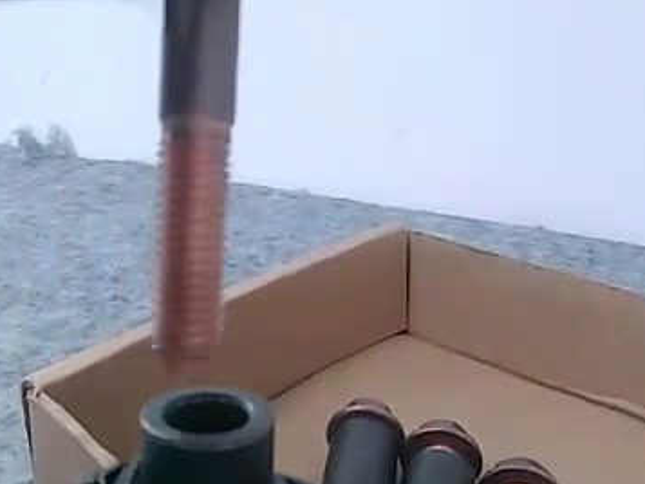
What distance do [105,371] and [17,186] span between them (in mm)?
285

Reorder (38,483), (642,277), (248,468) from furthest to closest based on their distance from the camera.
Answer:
(642,277)
(38,483)
(248,468)

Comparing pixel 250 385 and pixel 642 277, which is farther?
pixel 642 277

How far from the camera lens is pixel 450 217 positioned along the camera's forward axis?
0.421 metres

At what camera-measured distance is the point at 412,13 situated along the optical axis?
16.12 inches

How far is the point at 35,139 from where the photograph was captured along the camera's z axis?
1.693ft

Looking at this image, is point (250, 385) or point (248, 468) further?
point (250, 385)

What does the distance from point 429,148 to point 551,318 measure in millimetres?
181

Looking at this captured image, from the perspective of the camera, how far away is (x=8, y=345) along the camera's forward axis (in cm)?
28.0

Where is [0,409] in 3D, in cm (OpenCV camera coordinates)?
(-10.0, 5.2, 24.3)

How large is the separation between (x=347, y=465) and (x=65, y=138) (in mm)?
373

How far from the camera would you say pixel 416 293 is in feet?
0.959

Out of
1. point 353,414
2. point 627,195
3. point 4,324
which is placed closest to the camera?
point 353,414

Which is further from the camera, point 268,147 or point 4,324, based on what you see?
point 268,147

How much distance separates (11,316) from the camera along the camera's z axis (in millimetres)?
302

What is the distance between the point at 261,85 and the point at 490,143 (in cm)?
12.6

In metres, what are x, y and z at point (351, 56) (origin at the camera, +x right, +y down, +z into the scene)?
(0.014, -0.093, 0.427)

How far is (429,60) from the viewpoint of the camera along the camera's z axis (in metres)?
0.413

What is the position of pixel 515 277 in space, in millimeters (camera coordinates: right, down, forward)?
(62, 12, 267)

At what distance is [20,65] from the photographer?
0.505 metres

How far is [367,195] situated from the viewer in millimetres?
445

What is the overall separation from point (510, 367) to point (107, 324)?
0.477 feet

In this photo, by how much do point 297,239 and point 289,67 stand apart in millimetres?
104
